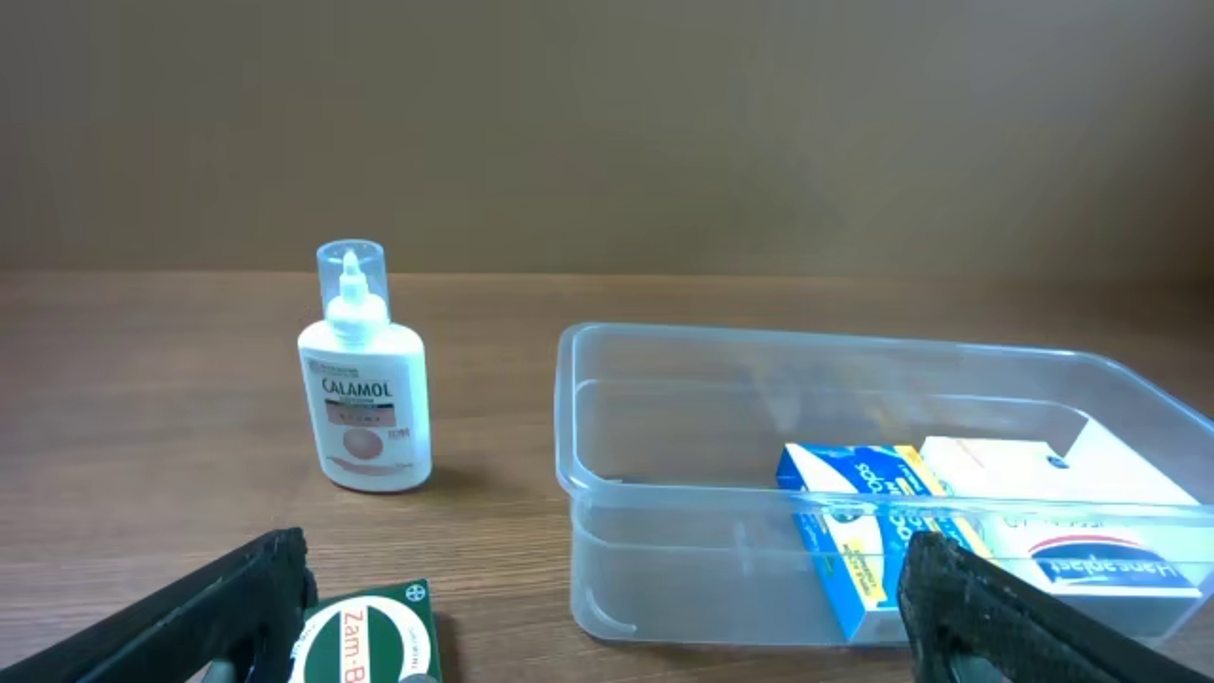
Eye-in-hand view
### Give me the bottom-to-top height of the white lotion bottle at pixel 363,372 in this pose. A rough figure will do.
around 5 inches

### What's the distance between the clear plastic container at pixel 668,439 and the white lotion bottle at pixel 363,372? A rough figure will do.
around 7 inches

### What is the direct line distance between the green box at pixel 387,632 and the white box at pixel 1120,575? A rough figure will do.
around 13 inches

